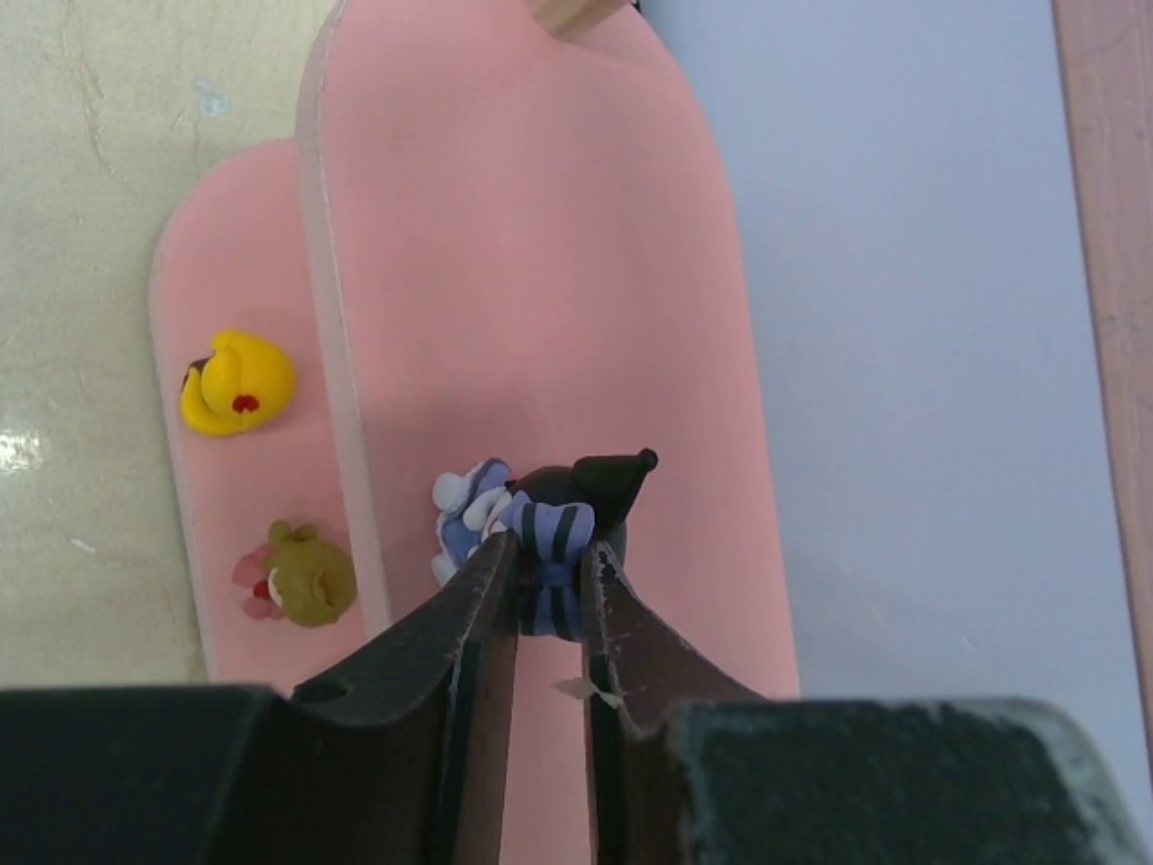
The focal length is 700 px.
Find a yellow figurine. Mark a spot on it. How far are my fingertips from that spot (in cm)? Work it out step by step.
Where the fingertips would meet: pixel (549, 554), depth ≈ 14.8 cm
Yellow figurine: pixel (235, 391), depth ≈ 25.6 cm
Ahead = object depth − fingertip depth = 25.6 − 14.8 = 10.8 cm
Right of the fingertips ≈ -12.1 cm
Down from the fingertips ≈ -4.1 cm
Straight-line distance = √(ahead² + right² + down²) = √(10.8² + (-12.1)² + (-4.1)²) = 16.7 cm
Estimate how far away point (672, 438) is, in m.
0.248
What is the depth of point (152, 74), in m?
0.318
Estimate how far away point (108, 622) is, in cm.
29.0
